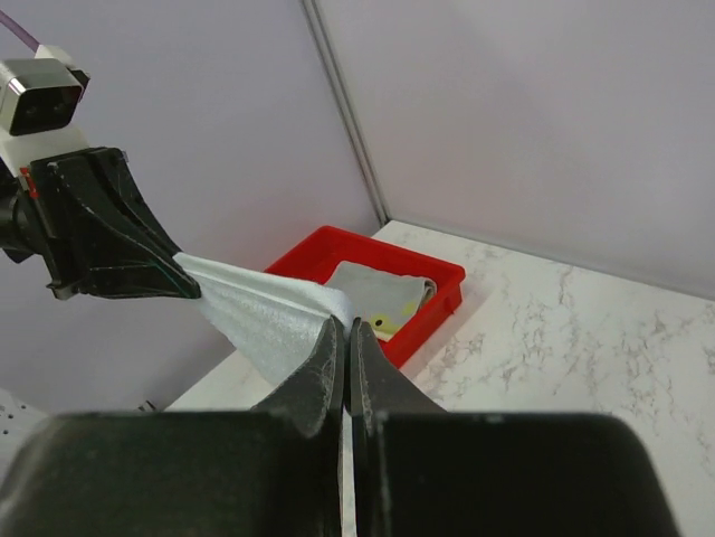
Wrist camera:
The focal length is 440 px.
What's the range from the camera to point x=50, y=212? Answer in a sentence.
Measured from the camera, point x=50, y=212 is 28.6 cm away.
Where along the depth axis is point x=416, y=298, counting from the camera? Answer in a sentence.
In this image, the depth of point x=416, y=298 is roughly 80.4 cm.
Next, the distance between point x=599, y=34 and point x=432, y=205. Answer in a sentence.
distance from point x=599, y=34 to point x=432, y=205 is roughly 50.3 cm
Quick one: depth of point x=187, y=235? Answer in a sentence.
From the lens, point x=187, y=235 is about 88.7 cm away.
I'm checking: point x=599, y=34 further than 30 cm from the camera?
Yep.
